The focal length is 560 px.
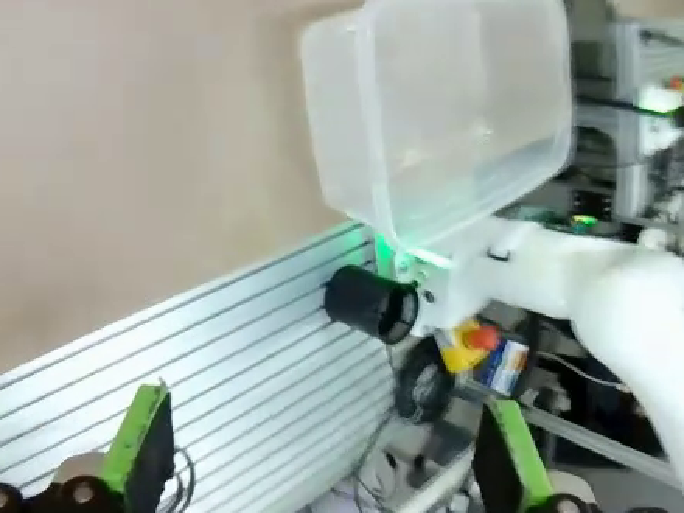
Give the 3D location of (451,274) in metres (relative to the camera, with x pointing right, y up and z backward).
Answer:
(0.150, -0.024, -0.760)

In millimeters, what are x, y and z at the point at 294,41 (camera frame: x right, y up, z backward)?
(-38, 184, -457)

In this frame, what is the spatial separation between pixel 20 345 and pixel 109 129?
0.549 feet

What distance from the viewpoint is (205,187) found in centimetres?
43.2

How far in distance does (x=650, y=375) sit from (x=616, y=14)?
1.30 m

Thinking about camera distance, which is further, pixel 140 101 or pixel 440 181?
pixel 440 181

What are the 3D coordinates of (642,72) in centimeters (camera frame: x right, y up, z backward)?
(96.3, 58.1, -155.3)

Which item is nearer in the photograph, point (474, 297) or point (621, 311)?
point (621, 311)

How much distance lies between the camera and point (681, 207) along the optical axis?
5.729ft

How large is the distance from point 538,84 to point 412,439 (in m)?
0.63

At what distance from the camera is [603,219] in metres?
1.76

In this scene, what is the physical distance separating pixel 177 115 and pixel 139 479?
0.34 metres

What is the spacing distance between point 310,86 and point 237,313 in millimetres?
304

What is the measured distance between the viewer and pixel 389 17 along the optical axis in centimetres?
52.8

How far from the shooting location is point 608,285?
1.953 ft

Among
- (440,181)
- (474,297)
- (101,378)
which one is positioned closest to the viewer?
(101,378)

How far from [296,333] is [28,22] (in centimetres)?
51.6

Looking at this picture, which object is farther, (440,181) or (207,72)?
(440,181)

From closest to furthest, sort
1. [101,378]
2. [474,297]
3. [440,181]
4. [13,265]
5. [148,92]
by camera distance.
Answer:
[13,265] → [148,92] → [101,378] → [440,181] → [474,297]

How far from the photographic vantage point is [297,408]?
2.500 ft

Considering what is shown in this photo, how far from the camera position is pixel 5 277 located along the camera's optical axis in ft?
1.10

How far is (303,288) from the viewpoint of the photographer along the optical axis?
0.72 meters

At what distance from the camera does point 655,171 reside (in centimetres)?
165.9
